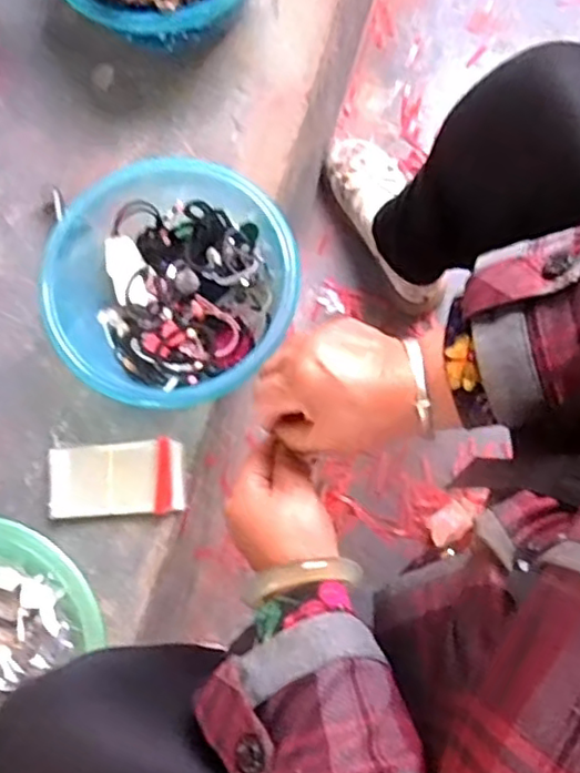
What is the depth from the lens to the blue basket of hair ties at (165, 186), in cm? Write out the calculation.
Edge pixels: (37, 283), (301, 283)
Real size across the line of sight ~ 24.6 cm
Apparent size = 301 - 37 = 264 px
Focal length ~ 690 px
Depth = focal length * real size / apparent size = 690 * 24.6 / 264 = 64.3 cm
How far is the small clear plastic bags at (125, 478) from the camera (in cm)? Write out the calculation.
Edge pixels: (47, 482), (184, 476)
Real size across the line of sight ~ 12.9 cm
Apparent size = sqrt((184 - 47)**2 + (482 - 476)**2) = 137 px
Depth = focal length * real size / apparent size = 690 * 12.9 / 137 = 65.0 cm
